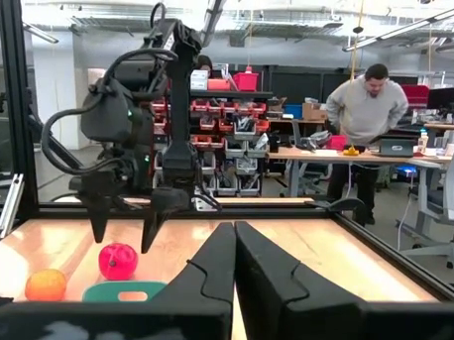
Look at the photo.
how far ahead along the gripper direction is the red fruit at (118, 256)
A rough figure will do. Don't use digits. Answer: Thirty-one centimetres.
After going 40 centimetres forward, am I still short of the round orange toy fruit at (46, 285)? Answer: No.
how much do we shift the wrist sideways to center the fingers on the red fruit at (118, 256)
A rough figure will do. Don't use digits. Answer: Left thirteen centimetres.
